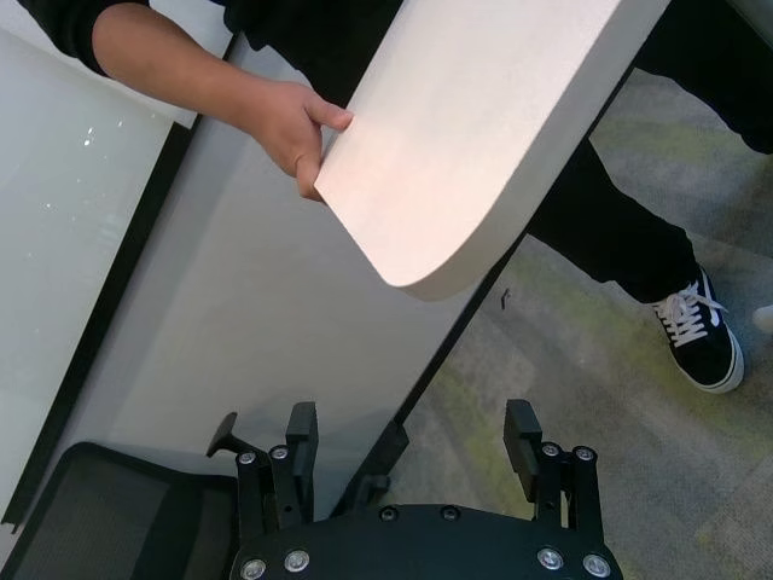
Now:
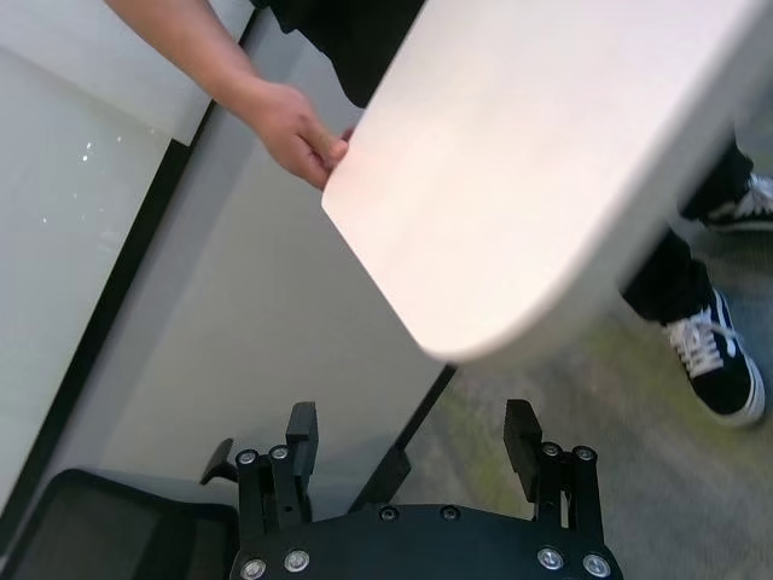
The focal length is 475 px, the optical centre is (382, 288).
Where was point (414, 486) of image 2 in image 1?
[412, 458]
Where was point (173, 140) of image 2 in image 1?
[175, 123]
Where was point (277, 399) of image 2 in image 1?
[278, 376]
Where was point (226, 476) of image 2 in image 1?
[230, 449]
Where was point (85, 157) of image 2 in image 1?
[86, 142]
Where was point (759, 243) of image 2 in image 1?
[739, 219]
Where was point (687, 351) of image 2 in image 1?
[674, 322]
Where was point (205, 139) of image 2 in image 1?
[204, 122]
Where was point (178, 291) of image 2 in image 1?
[181, 272]
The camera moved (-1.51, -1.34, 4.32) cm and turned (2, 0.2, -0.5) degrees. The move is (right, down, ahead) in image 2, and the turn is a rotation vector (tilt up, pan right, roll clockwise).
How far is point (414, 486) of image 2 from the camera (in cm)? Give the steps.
Match in image 1: (412, 458)
Lens distortion: small
Corrected for the turn = (412, 458) rotated by (-2, -0.2, 0.5) degrees = (409, 477)
Parallax in y = 477 - 486 = -9 px, too small to triangulate
Estimated depth: about 165.7 cm
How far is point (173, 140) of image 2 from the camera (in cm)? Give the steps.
Match in image 1: (175, 123)
Lens distortion: small
Corrected for the turn = (175, 123) rotated by (-2, -0.2, 0.5) degrees = (177, 139)
Parallax in x = 177 - 173 = 4 px, too small to triangulate
Estimated depth: about 125.1 cm
